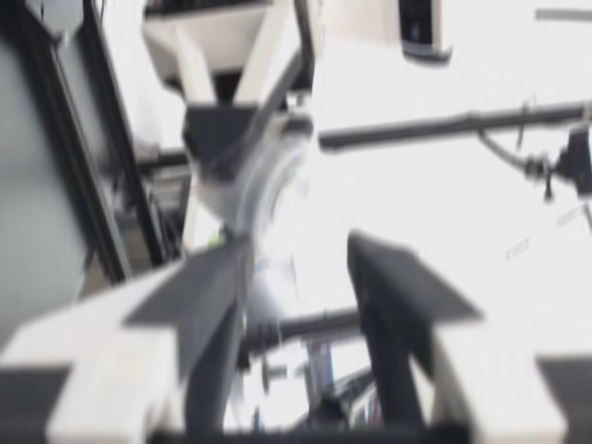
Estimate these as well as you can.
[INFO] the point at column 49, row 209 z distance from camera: 518 millimetres
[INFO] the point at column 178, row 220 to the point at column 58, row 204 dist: 708 millimetres
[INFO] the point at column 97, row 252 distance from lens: 632 millimetres
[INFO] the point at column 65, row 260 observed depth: 540 millimetres
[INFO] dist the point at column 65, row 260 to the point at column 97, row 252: 92 millimetres
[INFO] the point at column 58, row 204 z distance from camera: 541 millimetres
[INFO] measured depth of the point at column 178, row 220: 1247 millimetres
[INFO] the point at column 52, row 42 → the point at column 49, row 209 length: 148 millimetres
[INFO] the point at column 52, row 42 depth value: 518 millimetres
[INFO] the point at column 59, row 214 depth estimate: 541 millimetres
